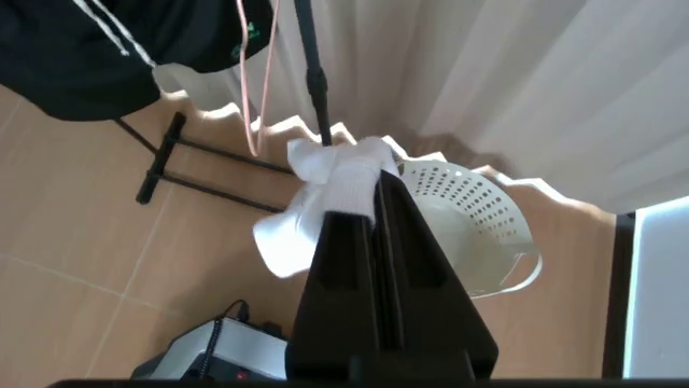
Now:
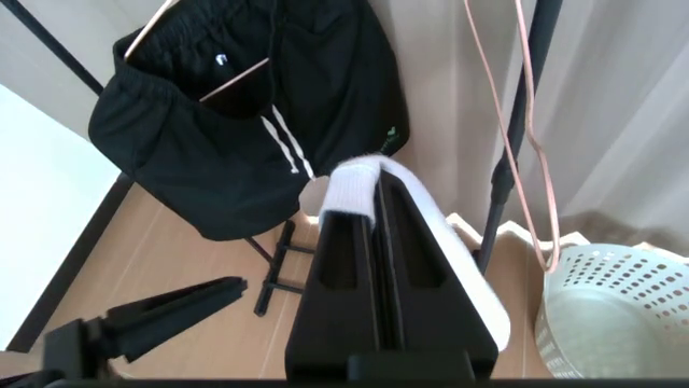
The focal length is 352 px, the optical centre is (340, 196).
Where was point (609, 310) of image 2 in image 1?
[446, 219]
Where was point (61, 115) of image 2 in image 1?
out of view
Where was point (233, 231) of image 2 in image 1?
[75, 110]
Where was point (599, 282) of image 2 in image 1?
[443, 195]
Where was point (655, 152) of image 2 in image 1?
[488, 85]
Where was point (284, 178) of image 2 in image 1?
[116, 60]
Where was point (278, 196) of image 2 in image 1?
[119, 79]
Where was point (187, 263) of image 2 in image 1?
[63, 147]
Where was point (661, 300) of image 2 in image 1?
[480, 211]
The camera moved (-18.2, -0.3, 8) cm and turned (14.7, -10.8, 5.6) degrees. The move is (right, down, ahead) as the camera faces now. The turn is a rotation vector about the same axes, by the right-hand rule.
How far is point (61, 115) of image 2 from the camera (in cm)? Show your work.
Same point in image 1: out of view, so can't triangulate
Estimated depth: about 135.2 cm
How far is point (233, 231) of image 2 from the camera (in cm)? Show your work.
Same point in image 1: (75, 110)
Lens distortion: small
With the camera's turn undone = (75, 110) rotated by (-14.7, 10.8, -5.6) degrees = (169, 226)
Parallax in x = 169 - 233 = -64 px
Pixels from centre = 169 - 340 = -171 px
Depth = (focal length * move right - pixels from centre * move ahead) / parallax = (352 * (-18.2) - (-171) * 8) / (-64) = (-6406.4 - (-1368)) / (-64) = -5038.4 / (-64) = 78.7 cm
